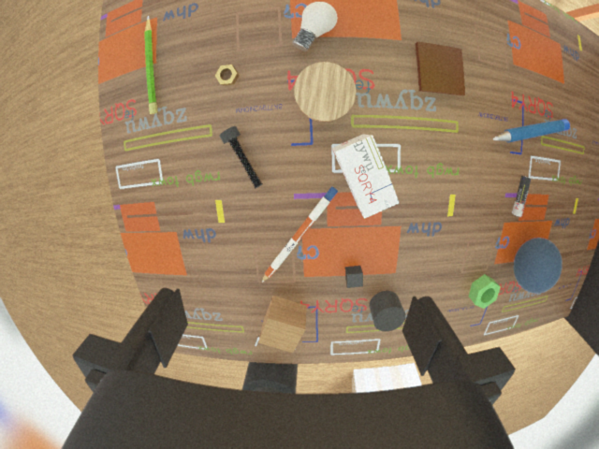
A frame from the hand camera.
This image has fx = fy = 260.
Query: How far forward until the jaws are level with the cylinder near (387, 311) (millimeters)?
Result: The cylinder near (387, 311) lies ahead of the gripper tips, along the gripper axis, by 136 millimetres.
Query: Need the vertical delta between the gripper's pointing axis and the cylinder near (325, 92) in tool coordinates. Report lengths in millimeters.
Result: To line the gripper up with the cylinder near (325, 92) in its own frame, it must move 109 millimetres up.
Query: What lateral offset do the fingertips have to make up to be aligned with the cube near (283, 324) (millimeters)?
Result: For the fingers to line up with the cube near (283, 324), the hand should shift 17 millimetres to the left.
